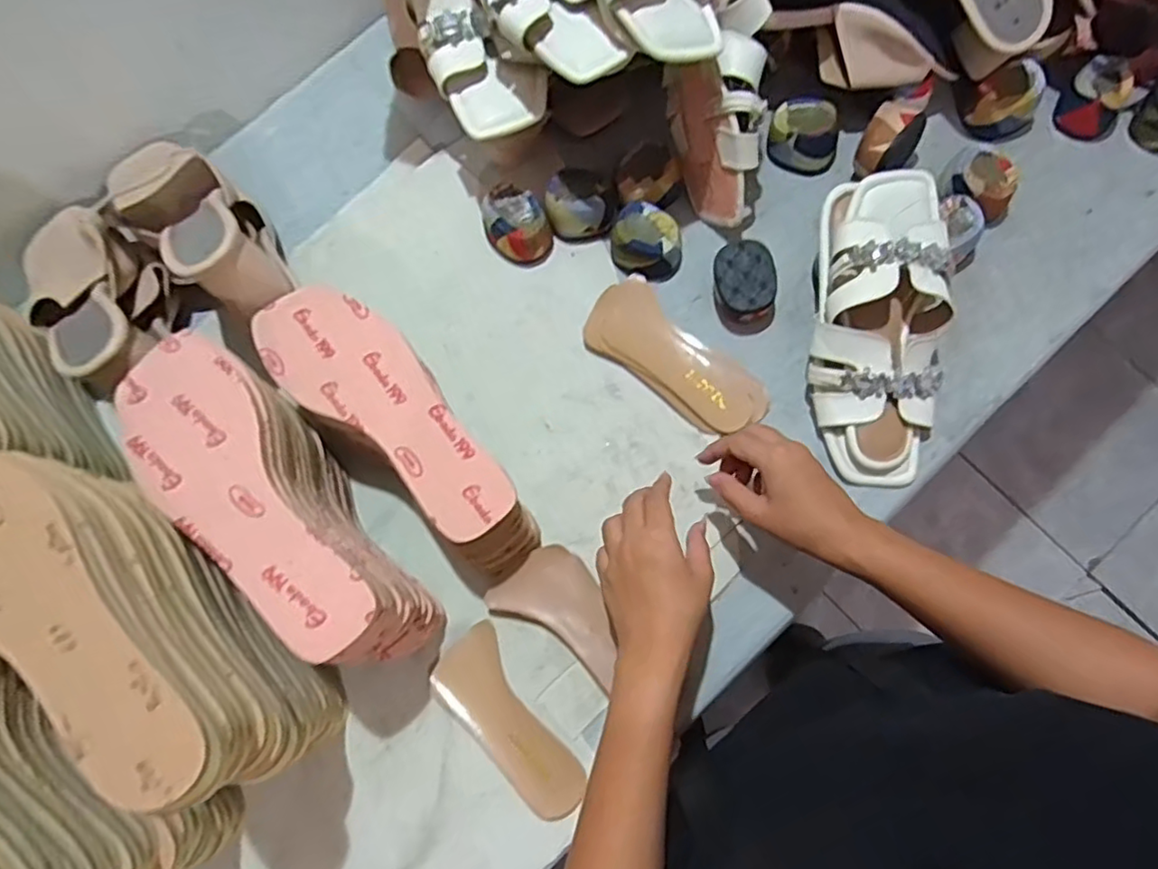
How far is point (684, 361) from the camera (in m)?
0.55
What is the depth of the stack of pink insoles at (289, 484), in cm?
45.8
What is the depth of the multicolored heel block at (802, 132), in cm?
57.1
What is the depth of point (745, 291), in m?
0.53
